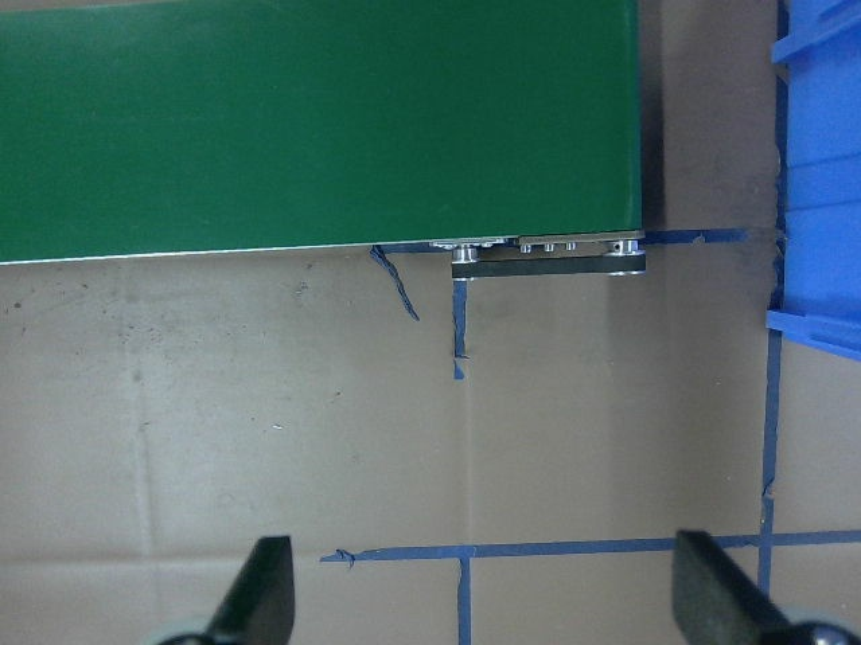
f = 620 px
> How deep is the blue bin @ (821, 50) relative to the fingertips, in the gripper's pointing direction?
Approximately 10.0in
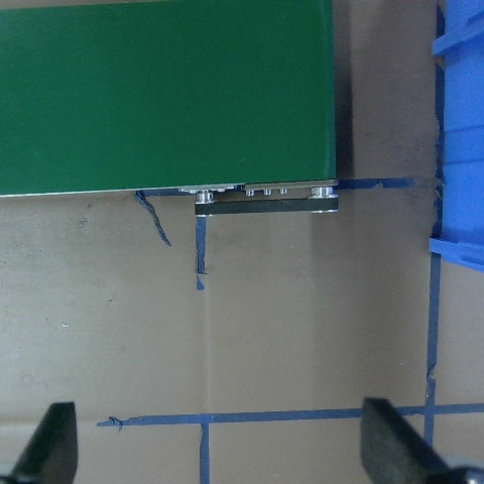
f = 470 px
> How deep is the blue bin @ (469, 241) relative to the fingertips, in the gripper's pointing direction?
Approximately 10.0in
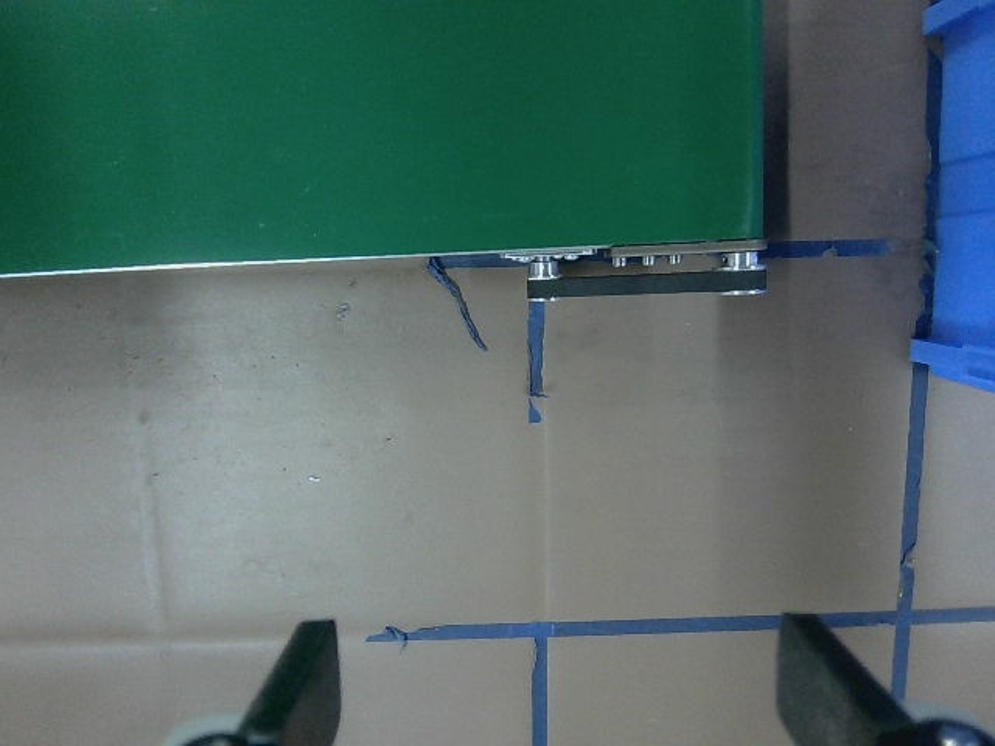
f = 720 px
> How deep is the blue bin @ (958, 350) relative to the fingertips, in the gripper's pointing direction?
Approximately 9.2in
